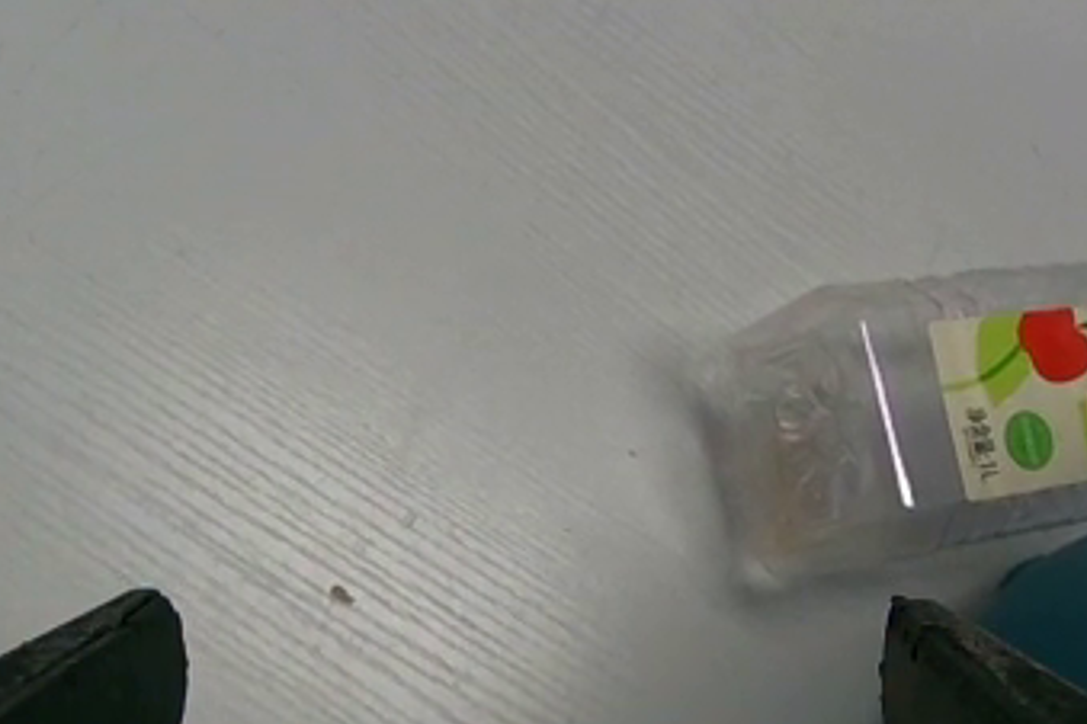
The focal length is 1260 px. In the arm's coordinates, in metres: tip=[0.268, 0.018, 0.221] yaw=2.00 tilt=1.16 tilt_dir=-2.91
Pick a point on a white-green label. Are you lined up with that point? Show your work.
White-green label: at (1078, 392)
Going straight down, the gripper lands at: (241, 714)
Error right in the image ≈ 0.213 m
Error up in the image ≈ 0.090 m
Image right, in the arm's axes = (cos(yaw), sin(yaw)) = (cos(2.00), sin(2.00)) = (-0.416, 0.909)
Image up, in the arm's axes = (-sin(yaw), cos(yaw)) = (-0.909, -0.416)
Move = error right × image right + error up × image up = 0.213 × (-0.416, 0.909) + 0.090 × (-0.909, -0.416) = (-0.170, 0.156) m
Goal = tip + move = (0.268, 0.018) + (-0.170, 0.156) = (0.098, 0.174) m
Length of the move = √((-0.170)² + 0.156²) = 0.231 m
Lined up (within 0.02 m)? 0.231 ≥ 0.02, so no
